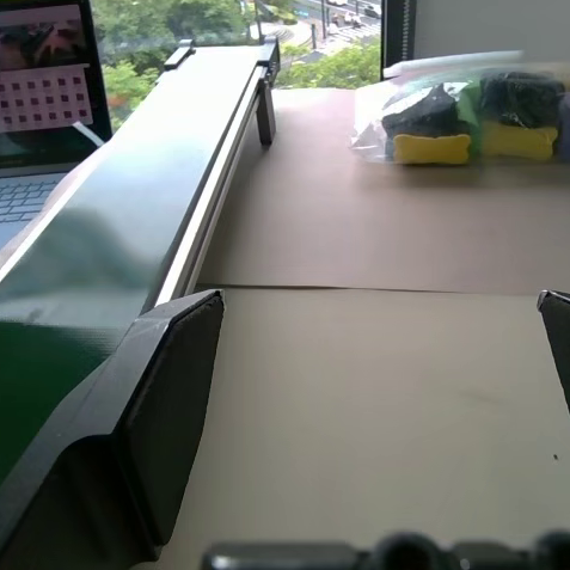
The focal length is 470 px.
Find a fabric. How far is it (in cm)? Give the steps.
Position in the image: (503, 140)
Opposite edges: (481, 138), (553, 144)
Size in pixels = sqrt((553 - 481)^2 + (144 - 138)^2) = 72 px
True size ≈ 6.1 cm
Distance from the camera = focal length * true size / size in pixels = 470 * 6.1 / 72 = 39.8 cm
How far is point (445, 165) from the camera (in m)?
0.420
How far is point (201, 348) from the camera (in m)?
0.088
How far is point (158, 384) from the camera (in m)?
0.068
